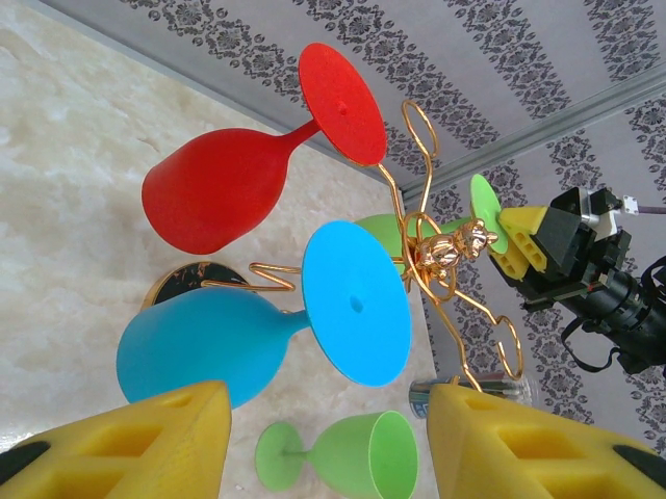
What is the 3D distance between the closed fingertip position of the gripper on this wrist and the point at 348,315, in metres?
0.084

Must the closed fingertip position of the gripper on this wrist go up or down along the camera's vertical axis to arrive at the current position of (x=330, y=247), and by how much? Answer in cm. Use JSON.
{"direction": "up", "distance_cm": 3.6}

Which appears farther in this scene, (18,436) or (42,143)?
(42,143)

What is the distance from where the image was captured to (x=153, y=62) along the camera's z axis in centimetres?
54.3

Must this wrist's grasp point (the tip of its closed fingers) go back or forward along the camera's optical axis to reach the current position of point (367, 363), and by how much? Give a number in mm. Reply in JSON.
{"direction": "forward", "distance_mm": 81}

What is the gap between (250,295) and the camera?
23.4 centimetres

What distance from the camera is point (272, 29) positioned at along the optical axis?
543 millimetres

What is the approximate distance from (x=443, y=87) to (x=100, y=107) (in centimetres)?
52.3

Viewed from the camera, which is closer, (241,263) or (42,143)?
(42,143)

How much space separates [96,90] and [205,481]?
0.502m

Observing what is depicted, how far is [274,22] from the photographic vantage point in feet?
1.748

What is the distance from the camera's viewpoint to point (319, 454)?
1.355ft

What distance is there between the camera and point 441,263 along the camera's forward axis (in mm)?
271

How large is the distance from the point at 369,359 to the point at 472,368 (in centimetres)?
74.7

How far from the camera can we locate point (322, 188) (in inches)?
28.52

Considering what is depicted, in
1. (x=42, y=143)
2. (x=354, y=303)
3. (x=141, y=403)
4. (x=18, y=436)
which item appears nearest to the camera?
(x=141, y=403)

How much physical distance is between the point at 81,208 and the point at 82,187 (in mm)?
23

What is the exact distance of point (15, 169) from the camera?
37.3 cm

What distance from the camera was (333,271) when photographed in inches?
7.03

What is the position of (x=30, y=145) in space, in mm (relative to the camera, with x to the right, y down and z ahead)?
(-284, -104, 390)

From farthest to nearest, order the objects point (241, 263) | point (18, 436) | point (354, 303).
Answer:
1. point (241, 263)
2. point (18, 436)
3. point (354, 303)

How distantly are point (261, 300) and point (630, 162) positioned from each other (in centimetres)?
77.2

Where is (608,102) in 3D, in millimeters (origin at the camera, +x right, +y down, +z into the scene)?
(514, -275, 738)

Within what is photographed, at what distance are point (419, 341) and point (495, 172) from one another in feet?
1.312

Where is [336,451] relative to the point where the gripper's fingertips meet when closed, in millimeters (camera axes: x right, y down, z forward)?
(9, 158, 299)

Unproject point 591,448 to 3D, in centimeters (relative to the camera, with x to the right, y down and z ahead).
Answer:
(4.1, 3.0, 6.2)

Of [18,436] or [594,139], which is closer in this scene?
[18,436]
